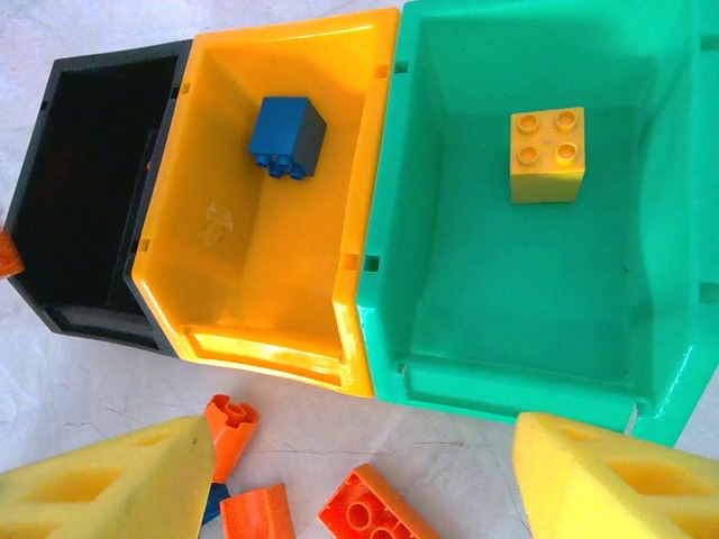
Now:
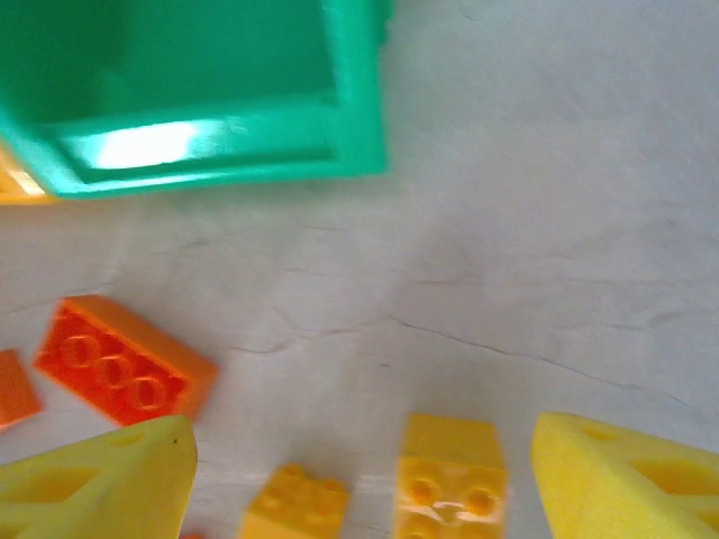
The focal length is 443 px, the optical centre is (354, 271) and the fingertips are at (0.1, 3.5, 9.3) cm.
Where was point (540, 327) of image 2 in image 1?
out of view
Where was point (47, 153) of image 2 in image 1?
[399, 379]
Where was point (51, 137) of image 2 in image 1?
[405, 371]
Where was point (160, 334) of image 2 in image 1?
[413, 513]
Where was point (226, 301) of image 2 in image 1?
[473, 499]
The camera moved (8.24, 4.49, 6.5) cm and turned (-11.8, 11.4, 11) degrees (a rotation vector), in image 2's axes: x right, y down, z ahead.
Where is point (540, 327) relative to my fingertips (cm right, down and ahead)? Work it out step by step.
Same point in image 1: out of view, so can't triangulate
Depth ≈ 15.8 cm
Right of the camera = (x − centre x) × depth / focal length = (540 − 354) × 15.8 / 443 = 6.6 cm
Down from the camera = (y − centre y) × depth / focal length = (327 − 271) × 15.8 / 443 = 2.0 cm
From the fingertips = (right, down, depth) − fingertips = (6.6, 2.0, 15.8) − (0.1, 3.5, 9.3) = (6.5, -1.5, 6.5) cm
Between the fingers? no
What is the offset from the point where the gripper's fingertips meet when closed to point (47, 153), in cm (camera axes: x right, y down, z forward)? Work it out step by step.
Same point in image 1: (399, 379)
Lens distortion: small
Corrected for the turn = (399, 379) rotated by (11.8, -11.4, -11) degrees = (321, 284)
Parallax in x = 321 − 47 = 274 px
Pixels from centre = 321 − 354 = -33 px
Depth = (focal length × move right − pixels from centre × move ahead) / parallax = (443 × 8.24 − (-33) × 6.5) / 274 = (3650.32 − (-214.5)) / 274 = 3864.82 / 274 = 14.1 cm
Right of the camera = (x − centre x) × depth / focal length = (47 − 354) × 14.1 / 443 = -9.8 cm
Down from the camera = (y − centre y) × depth / focal length = (153 − 271) × 14.1 / 443 = -3.8 cm
From the fingertips = (right, down, depth) − fingertips = (-9.8, -3.8, 14.1) − (0.1, 3.5, 9.3) = (-9.9, -7.3, 4.8) cm
Between the fingers? no
